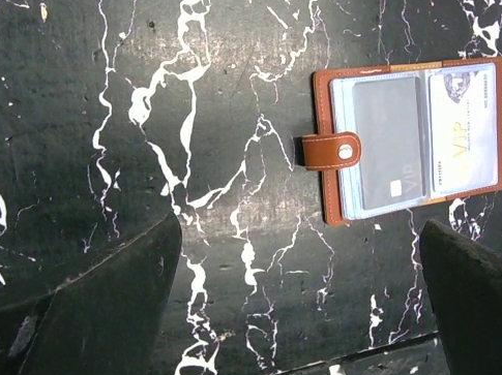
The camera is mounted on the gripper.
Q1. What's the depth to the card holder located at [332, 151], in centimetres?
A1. 24.3

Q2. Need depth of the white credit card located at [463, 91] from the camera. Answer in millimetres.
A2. 293

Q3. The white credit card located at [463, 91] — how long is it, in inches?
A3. 3.6

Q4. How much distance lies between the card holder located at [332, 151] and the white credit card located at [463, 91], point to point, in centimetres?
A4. 12.0

